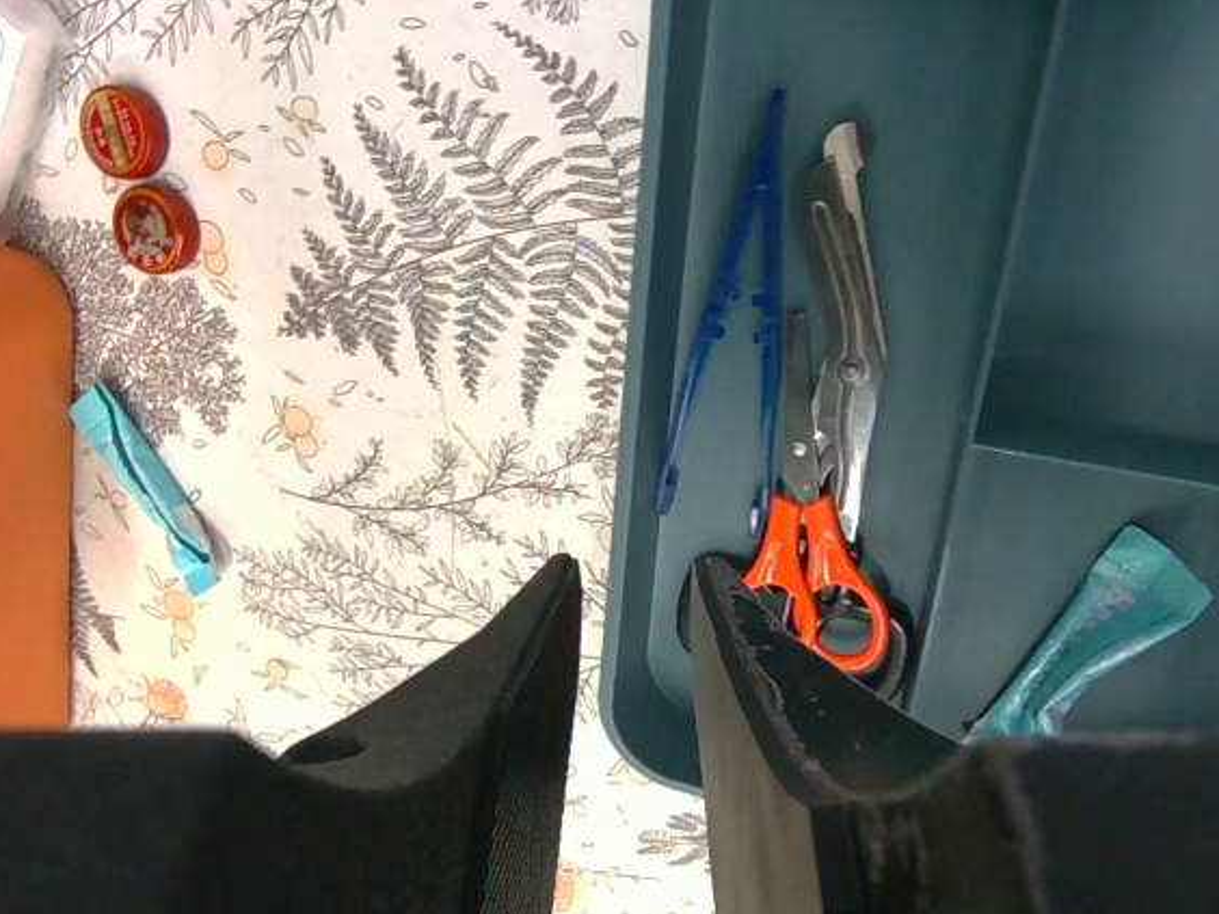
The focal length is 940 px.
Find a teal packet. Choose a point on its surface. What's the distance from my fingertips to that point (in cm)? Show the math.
Where the fingertips would meet: pixel (635, 573), depth ≈ 14.9 cm
Teal packet: pixel (100, 415), depth ≈ 30.5 cm
Forward = object depth - fingertip depth = 30.5 - 14.9 = 15.6 cm
Right of the fingertips ≈ -17.7 cm
Down from the fingertips ≈ -3.2 cm
Distance = √(forward² + right² + down²) = √(15.6² + (-17.7)² + (-3.2)²) = 23.8 cm
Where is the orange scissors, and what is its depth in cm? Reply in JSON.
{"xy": [805, 567], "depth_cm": 23.9}
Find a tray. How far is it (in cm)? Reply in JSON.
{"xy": [1200, 124], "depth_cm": 18.9}
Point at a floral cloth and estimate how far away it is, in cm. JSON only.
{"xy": [366, 377], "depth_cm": 27.3}
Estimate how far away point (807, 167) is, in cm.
21.6
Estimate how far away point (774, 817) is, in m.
0.062
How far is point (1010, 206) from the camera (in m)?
0.206
